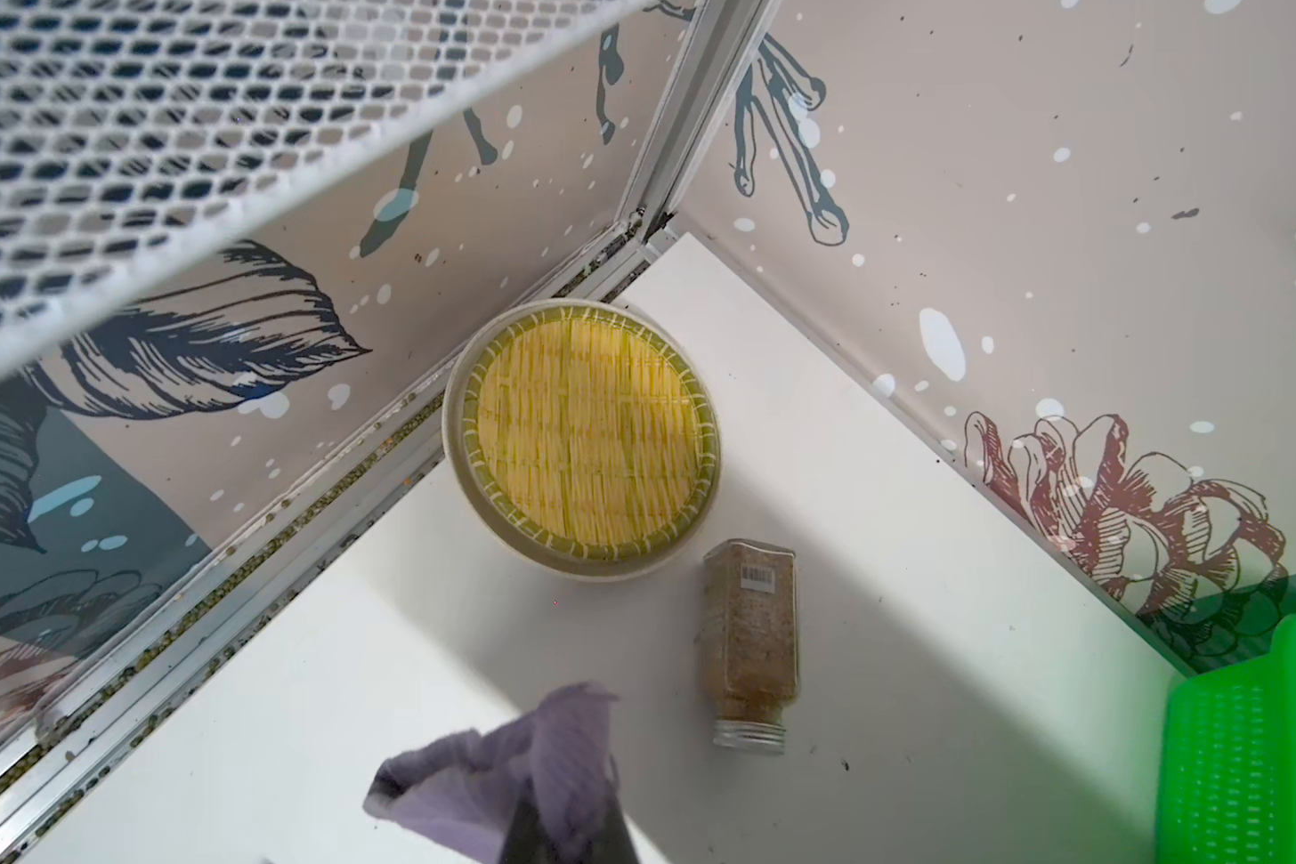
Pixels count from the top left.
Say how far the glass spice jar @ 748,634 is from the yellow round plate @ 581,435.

16.3 cm

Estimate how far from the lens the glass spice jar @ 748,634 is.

35.6 cm

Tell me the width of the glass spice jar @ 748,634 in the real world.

5.7 cm

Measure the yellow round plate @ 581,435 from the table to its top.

2.9 cm

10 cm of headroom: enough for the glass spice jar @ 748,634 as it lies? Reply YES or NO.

YES

